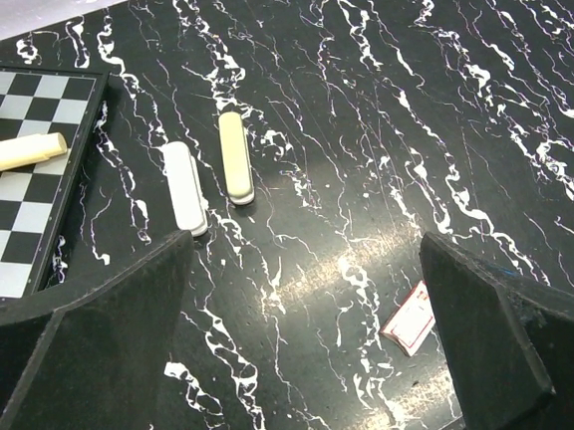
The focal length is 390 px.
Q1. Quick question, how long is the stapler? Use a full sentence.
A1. Physically, the stapler is about 11.1 centimeters in length.

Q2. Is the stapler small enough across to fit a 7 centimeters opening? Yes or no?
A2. Yes.

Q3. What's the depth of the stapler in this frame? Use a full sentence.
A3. The stapler has a depth from the camera of 43.5 centimeters.

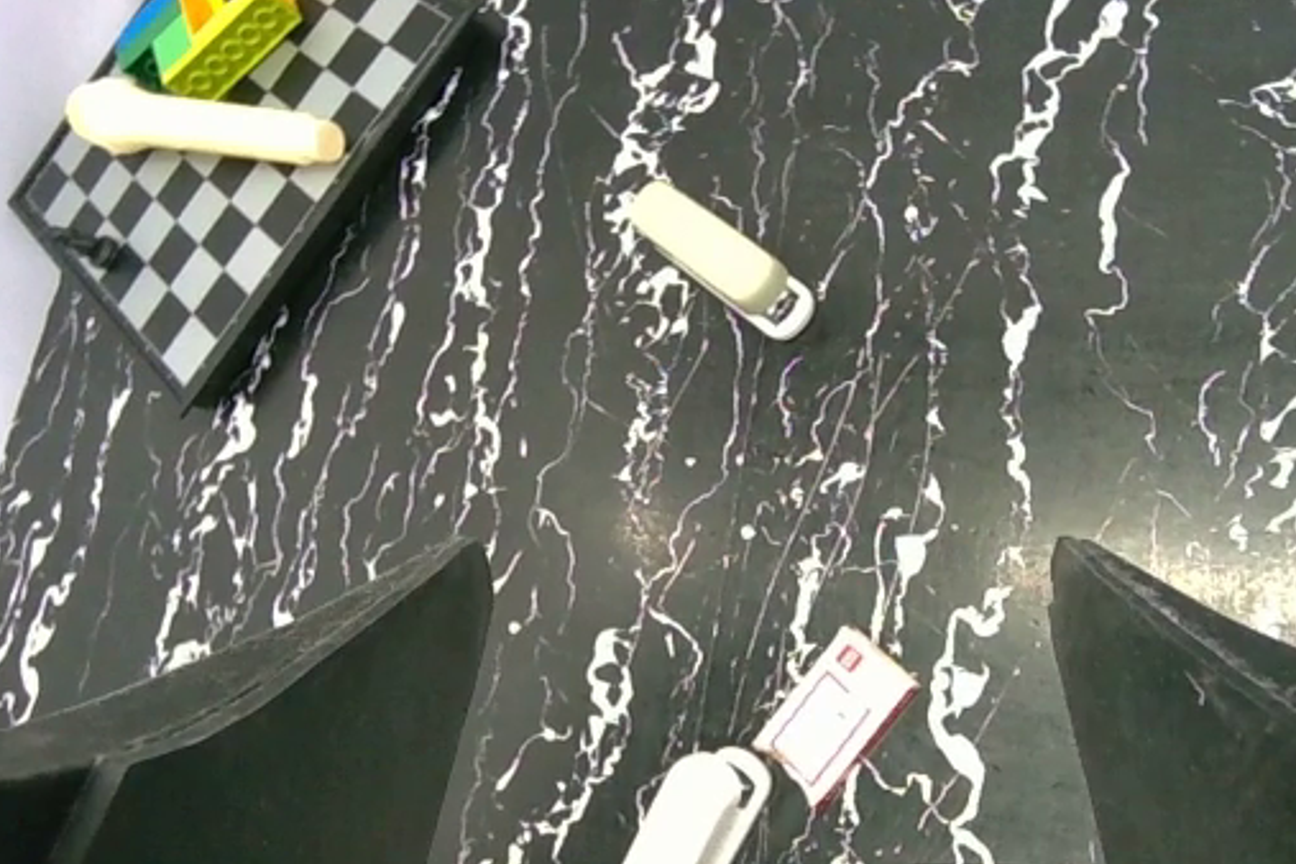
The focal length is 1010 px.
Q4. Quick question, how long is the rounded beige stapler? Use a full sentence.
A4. Physically, the rounded beige stapler is about 10.9 centimeters in length.

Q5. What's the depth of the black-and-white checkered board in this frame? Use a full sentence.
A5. The black-and-white checkered board has a depth from the camera of 64.0 centimeters.

